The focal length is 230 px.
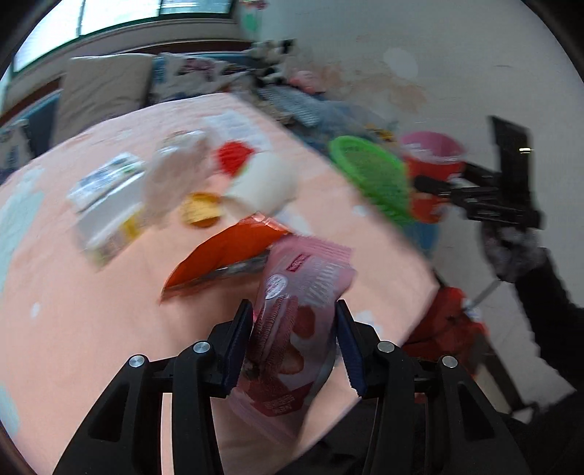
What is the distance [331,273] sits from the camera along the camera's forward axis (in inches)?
4.65

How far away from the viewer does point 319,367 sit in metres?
0.10

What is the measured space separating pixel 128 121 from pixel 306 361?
0.57 metres

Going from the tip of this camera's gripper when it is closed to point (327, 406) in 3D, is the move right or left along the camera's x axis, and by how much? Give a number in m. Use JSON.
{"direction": "right", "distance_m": 0.034}

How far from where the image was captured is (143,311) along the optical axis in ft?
0.57

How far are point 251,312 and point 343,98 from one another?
1329 millimetres

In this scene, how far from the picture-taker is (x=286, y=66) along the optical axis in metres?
1.01

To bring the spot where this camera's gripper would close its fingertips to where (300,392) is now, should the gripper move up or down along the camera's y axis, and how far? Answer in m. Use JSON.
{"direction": "down", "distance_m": 0.036}

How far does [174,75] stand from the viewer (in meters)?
0.76

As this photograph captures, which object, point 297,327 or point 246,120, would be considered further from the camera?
point 246,120

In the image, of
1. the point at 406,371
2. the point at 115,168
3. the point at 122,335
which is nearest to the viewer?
the point at 406,371

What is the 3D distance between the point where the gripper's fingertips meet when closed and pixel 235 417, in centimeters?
11.7

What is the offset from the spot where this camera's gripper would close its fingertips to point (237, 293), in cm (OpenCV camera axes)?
(-5.2, 1.0, 8.4)

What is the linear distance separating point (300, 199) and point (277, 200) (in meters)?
0.07

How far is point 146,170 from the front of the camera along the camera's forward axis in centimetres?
17.7

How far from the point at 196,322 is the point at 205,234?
0.10 m

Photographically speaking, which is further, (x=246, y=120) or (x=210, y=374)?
(x=246, y=120)

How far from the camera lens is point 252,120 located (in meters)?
0.45

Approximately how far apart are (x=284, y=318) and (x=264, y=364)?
0.081ft

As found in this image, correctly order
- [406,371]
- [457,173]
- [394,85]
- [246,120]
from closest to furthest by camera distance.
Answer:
[406,371] < [457,173] < [246,120] < [394,85]

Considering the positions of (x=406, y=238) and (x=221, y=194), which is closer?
(x=221, y=194)

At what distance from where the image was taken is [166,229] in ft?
0.76

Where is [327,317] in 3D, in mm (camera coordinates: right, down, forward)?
(18, 34, 105)

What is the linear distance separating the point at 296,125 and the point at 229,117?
0.78 m

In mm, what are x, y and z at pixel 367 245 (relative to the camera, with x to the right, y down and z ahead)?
(107, -4, 302)

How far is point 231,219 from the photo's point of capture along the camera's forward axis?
0.871 ft

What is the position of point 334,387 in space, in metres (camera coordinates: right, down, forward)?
(0.041, 0.132, 0.182)
